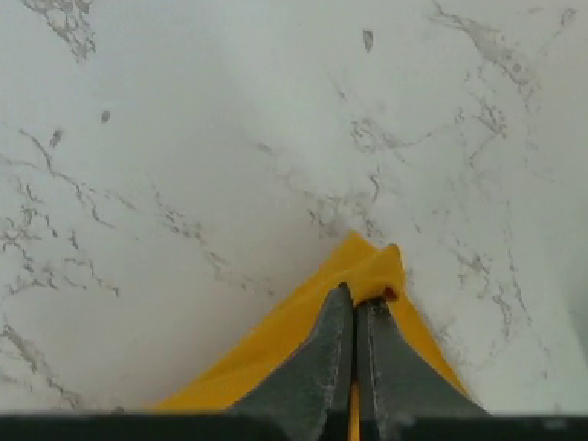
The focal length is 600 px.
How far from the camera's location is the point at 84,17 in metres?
0.325

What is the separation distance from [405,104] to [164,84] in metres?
0.126

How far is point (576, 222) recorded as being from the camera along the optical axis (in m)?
0.299

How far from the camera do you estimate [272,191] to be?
309mm

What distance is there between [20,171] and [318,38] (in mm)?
166

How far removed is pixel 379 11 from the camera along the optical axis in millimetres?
318

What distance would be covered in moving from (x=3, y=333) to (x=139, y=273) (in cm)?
7.0

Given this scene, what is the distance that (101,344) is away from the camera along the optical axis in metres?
0.304

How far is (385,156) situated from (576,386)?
15.4cm

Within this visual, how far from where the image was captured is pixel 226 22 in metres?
0.322

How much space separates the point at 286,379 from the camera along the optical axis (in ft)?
0.301

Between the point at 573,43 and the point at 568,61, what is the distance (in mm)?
11

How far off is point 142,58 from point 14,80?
0.215 feet

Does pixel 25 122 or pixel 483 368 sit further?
pixel 25 122

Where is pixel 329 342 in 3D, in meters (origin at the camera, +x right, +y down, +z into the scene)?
(0.006, 0.022, 0.108)

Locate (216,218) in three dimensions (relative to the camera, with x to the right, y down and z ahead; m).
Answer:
(-0.039, -0.001, 0.309)

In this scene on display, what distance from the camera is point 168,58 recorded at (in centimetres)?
32.0

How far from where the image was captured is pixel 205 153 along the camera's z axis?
12.33 inches

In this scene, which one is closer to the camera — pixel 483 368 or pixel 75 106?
pixel 483 368

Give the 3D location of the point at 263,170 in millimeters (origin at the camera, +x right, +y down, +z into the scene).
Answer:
(-15, -26, 310)

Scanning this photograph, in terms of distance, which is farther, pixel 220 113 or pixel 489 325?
pixel 220 113
